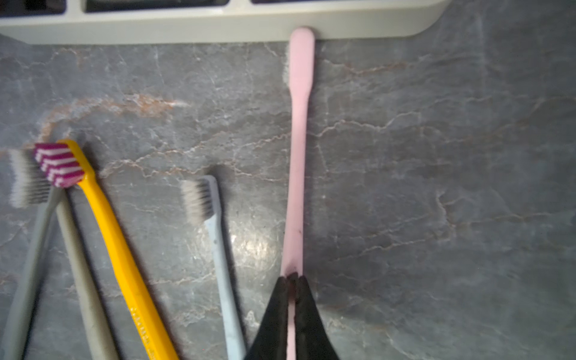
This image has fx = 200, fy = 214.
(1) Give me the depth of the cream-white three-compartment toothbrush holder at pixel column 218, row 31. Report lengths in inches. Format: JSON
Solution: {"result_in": 3.4}
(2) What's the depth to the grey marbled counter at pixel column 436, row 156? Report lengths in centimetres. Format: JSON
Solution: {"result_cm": 8.7}
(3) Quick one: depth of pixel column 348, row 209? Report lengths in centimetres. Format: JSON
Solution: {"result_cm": 9.6}
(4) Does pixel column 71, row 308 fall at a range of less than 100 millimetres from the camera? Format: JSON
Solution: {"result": false}
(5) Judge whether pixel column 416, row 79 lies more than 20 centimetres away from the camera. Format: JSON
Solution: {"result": false}
